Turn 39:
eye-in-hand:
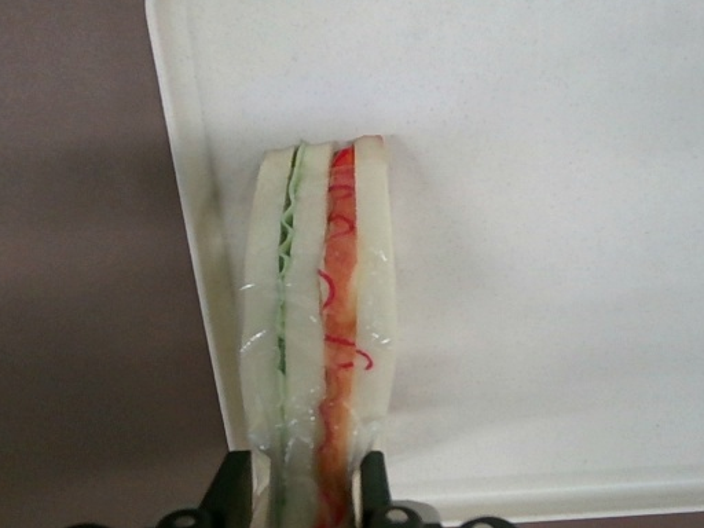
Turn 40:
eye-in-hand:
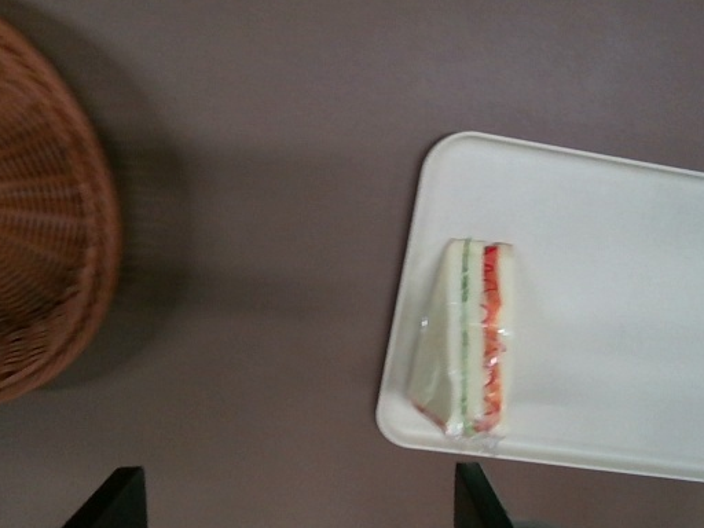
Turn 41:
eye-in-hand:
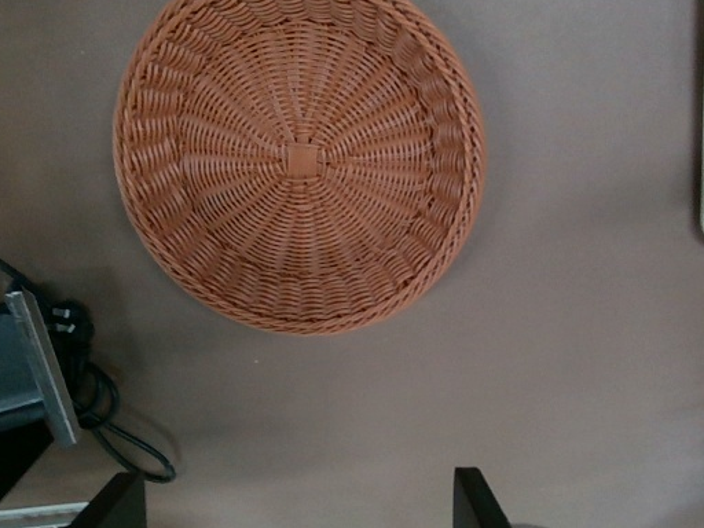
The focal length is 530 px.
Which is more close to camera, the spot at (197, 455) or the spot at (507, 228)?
the spot at (507, 228)
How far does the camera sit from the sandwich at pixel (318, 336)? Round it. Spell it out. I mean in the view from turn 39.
seventeen centimetres
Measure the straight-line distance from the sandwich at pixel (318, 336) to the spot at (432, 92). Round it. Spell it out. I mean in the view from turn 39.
ten centimetres
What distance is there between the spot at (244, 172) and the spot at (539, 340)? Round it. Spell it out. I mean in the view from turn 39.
fifteen centimetres
